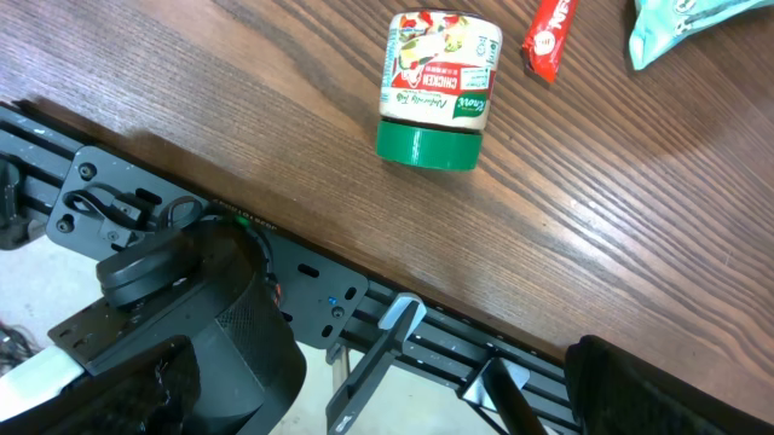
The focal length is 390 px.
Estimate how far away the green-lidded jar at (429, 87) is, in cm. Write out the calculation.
Real size ≈ 6.3 cm
Edge pixels: (382, 81), (490, 96)
Size in the image = √((490 − 382)² + (96 − 81)²) = 109 px
Distance from the camera = focal length × real size / size in the image = 390 × 6.3 / 109 = 22.5 cm
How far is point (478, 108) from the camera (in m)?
0.221
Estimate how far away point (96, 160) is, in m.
0.229
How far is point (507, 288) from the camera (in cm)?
33.8
